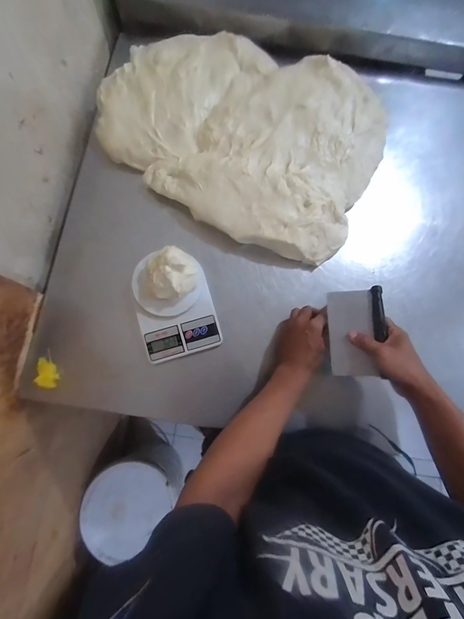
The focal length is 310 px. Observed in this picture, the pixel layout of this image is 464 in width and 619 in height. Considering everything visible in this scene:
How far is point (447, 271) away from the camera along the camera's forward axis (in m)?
0.656

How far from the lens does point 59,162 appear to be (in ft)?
2.195

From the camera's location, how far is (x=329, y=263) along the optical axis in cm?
65.4

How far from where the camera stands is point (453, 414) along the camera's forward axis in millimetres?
420

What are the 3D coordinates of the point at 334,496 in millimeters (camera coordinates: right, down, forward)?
(109, 197, 323)

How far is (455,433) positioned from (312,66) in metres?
0.746

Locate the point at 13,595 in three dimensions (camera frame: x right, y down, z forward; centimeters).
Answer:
(-50.0, 65.5, 70.0)

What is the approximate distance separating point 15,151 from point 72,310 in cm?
30.3

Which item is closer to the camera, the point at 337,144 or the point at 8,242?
the point at 8,242

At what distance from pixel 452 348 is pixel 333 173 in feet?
1.450

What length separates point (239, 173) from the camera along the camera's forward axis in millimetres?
613

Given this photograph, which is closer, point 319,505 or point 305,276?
point 319,505

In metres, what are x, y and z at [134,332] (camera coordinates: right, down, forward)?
(-0.200, 0.046, 0.627)

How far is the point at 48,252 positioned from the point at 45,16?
42.3cm

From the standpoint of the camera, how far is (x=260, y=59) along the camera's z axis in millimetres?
675

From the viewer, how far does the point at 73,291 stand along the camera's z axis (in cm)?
65.0

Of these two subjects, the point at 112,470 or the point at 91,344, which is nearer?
the point at 91,344

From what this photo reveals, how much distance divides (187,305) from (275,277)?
0.197 m

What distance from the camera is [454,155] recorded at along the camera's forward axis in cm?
76.7

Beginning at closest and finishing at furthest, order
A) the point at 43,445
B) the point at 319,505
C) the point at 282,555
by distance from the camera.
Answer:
the point at 282,555 < the point at 319,505 < the point at 43,445

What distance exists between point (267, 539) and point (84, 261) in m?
0.604

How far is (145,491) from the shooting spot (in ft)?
3.312

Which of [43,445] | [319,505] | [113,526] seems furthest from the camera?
[113,526]
